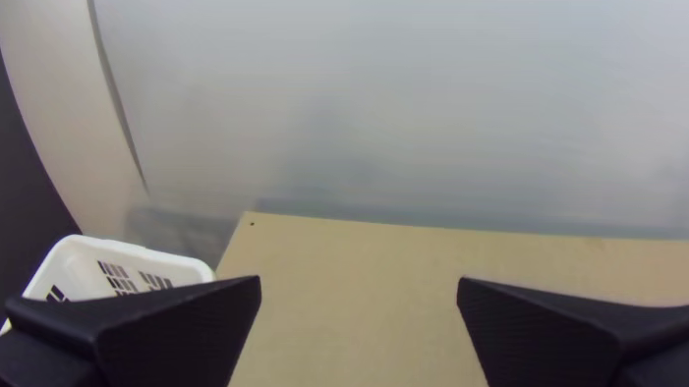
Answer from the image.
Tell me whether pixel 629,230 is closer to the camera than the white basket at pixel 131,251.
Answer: no
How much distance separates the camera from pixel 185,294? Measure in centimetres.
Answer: About 7.1 cm from the camera.
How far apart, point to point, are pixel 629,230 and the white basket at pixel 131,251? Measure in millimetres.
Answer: Roughly 1004 mm in a straight line.
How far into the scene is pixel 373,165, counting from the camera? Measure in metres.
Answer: It's roughly 0.605 m from the lens.
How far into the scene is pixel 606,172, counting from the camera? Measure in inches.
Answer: About 20.1 in.
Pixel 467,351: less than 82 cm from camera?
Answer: yes
